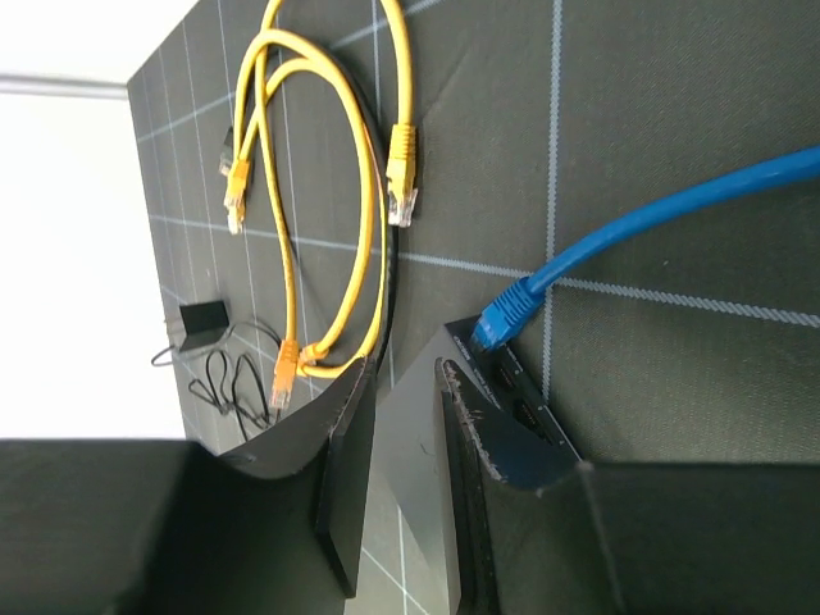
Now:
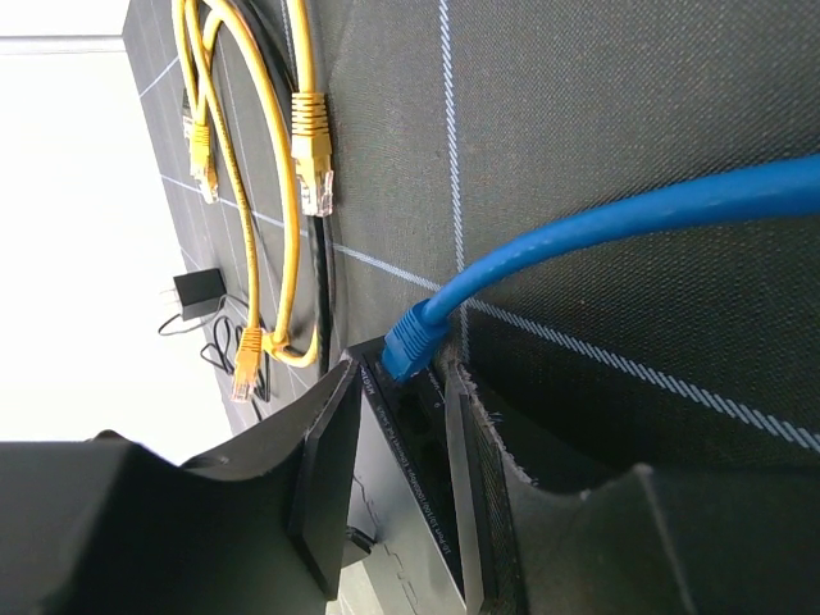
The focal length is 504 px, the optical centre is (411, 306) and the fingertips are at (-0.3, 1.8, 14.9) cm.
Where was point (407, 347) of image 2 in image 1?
[508, 315]
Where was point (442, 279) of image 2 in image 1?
[528, 267]
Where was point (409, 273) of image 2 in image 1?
[491, 266]
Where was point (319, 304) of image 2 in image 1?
[387, 305]
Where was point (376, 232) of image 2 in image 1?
[456, 237]
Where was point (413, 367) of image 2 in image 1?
[507, 331]
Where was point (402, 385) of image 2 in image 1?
[491, 353]
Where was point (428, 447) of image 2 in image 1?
[516, 403]
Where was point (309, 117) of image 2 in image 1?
[406, 144]
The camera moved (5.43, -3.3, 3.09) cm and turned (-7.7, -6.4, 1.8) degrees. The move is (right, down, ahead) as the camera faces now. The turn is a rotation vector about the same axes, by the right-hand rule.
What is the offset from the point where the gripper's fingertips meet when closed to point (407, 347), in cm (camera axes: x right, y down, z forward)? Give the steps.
In image 1: (508, 315)
Lens distortion: small
With the camera's turn undone = (508, 315) rotated by (7.7, 6.4, -1.8) degrees = (568, 242)
Parallax in x = 568 - 407 = 161 px
Pixels from centre = 568 - 411 = 157 px
Depth = (focal length * move right - pixels from centre * move ahead) / parallax = (504 * 5.43 - 157 * 3.09) / 161 = (2736.72 - 485.13) / 161 = 2251.59 / 161 = 14.0 cm
Right of the camera = (x - centre x) * depth / focal length = (407 - 411) * 14.0 / 504 = -0.1 cm
Down from the camera = (y - centre y) * depth / focal length = (347 - 306) * 14.0 / 504 = 1.1 cm
Offset = (right, down, depth) - fingertips = (-0.1, 1.1, 14.0) - (-0.3, 1.8, 14.9) = (0.2, -0.7, -0.9) cm
If I closed now, would that point be between the fingertips? maybe
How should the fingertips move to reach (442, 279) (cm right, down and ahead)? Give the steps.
In image 1: (528, 267)
Lens distortion: small
With the camera's turn undone = (528, 267) rotated by (7.7, 6.4, -1.8) degrees = (590, 190)
Parallax in x = 590 - 442 = 148 px
Pixels from centre = 590 - 411 = 179 px
Depth = (focal length * move right - pixels from centre * move ahead) / parallax = (504 * 5.43 - 179 * 3.09) / 148 = (2736.72 - 553.11) / 148 = 2183.61 / 148 = 14.8 cm
Right of the camera = (x - centre x) * depth / focal length = (442 - 411) * 14.8 / 504 = 0.9 cm
Down from the camera = (y - centre y) * depth / focal length = (279 - 306) * 14.8 / 504 = -0.8 cm
Offset = (right, down, depth) - fingertips = (0.9, -0.8, 14.8) - (-0.3, 1.8, 14.9) = (1.2, -2.6, -0.1) cm
If I closed now, would that point be between the fingertips? no
